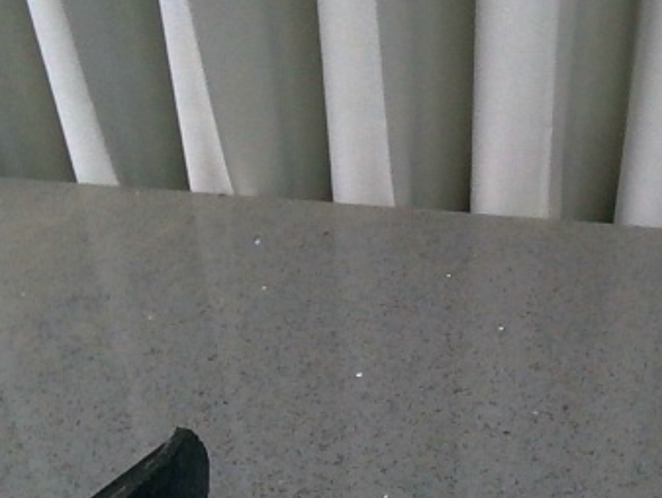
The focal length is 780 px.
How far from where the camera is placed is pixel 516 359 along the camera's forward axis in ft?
1.686

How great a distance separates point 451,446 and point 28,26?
561mm

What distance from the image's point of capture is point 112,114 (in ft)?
2.517

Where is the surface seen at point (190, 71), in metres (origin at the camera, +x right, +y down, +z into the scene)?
(-0.116, -0.150, 0.698)

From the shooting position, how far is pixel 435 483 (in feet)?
1.375

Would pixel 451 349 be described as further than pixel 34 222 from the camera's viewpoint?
No

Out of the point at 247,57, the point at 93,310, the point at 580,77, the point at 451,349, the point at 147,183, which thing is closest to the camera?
the point at 451,349

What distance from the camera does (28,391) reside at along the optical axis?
1.717ft

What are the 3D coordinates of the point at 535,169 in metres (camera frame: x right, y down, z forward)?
(0.180, -0.070, 0.677)

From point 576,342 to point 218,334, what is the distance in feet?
0.827

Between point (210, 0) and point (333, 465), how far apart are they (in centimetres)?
40.3

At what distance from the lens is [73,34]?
71.3 centimetres

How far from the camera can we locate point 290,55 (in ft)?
2.359

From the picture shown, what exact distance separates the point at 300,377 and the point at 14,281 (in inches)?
10.73

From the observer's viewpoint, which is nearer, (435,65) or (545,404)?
(545,404)

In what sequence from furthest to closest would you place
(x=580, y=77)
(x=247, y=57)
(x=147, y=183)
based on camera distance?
(x=147, y=183), (x=247, y=57), (x=580, y=77)

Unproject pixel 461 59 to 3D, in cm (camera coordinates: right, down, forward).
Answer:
(11.3, -16.2, 67.4)

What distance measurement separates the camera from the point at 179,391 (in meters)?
0.512

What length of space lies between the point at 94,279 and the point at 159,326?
0.098 metres

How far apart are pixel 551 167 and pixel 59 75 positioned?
0.444 m

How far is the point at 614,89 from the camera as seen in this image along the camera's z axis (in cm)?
65.9

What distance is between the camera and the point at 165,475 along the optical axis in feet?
0.294
